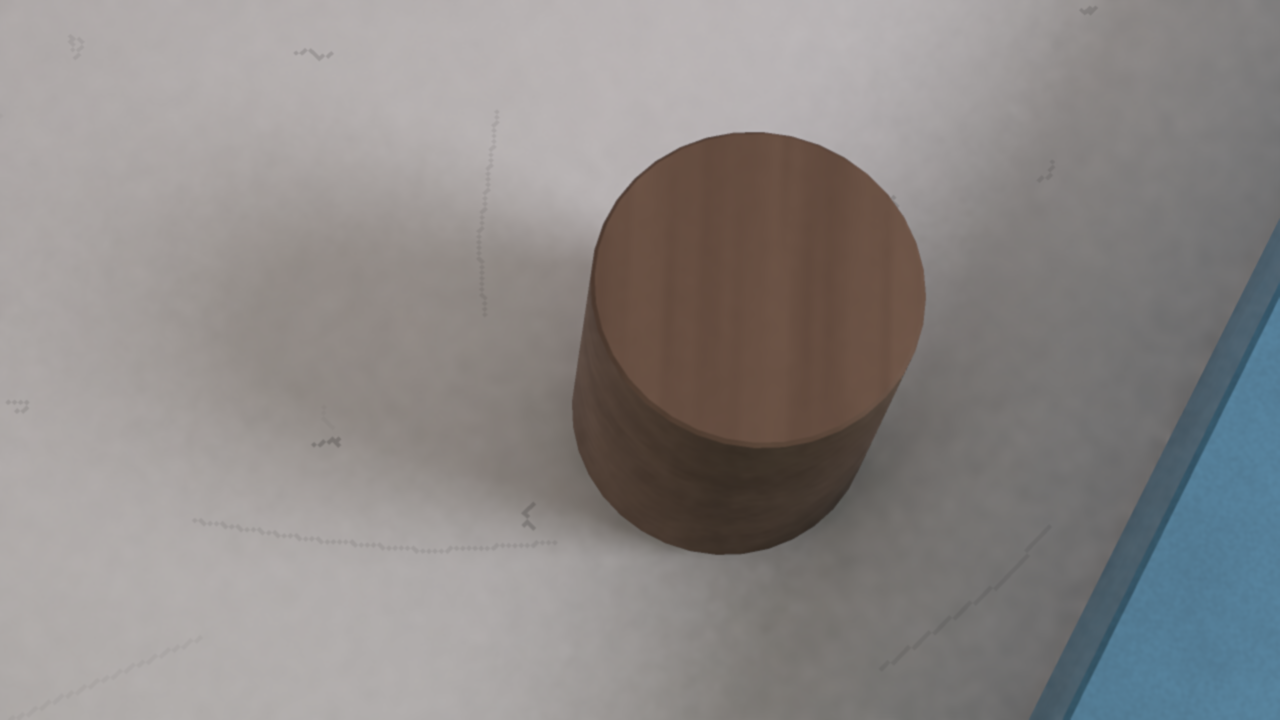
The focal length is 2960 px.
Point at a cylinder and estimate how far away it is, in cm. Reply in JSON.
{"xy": [742, 340], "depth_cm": 36.8}
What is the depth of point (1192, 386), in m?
0.426
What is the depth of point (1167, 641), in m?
0.362
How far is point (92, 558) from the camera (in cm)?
40.6
